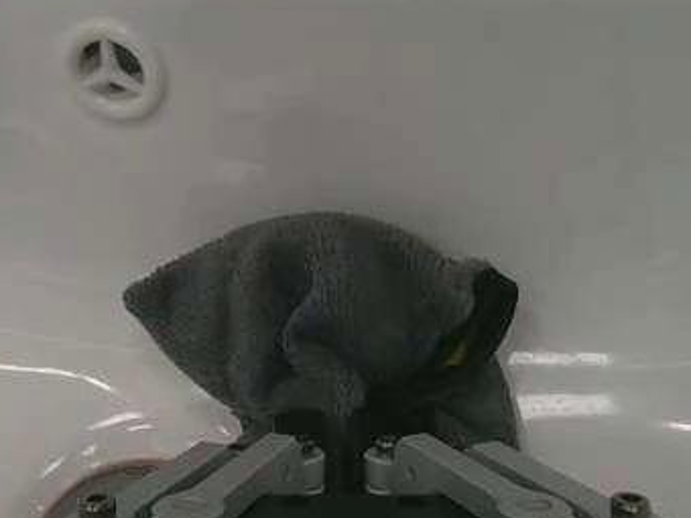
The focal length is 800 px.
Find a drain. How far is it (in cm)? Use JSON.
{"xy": [116, 74], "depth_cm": 20.5}
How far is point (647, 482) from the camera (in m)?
0.214
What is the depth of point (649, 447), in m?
0.217
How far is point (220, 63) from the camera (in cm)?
20.0
